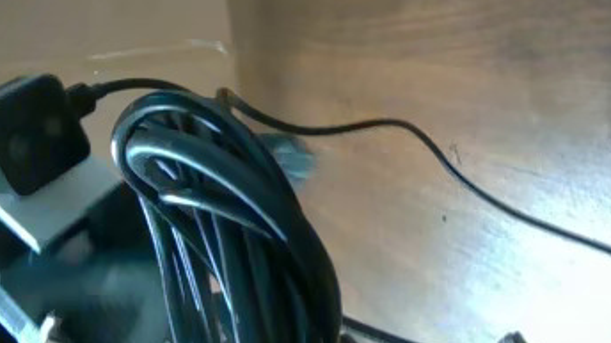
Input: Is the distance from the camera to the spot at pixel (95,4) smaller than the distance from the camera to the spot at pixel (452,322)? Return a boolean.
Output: False
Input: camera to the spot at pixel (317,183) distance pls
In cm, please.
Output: 64.7
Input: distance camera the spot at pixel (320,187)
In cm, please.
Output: 64.3
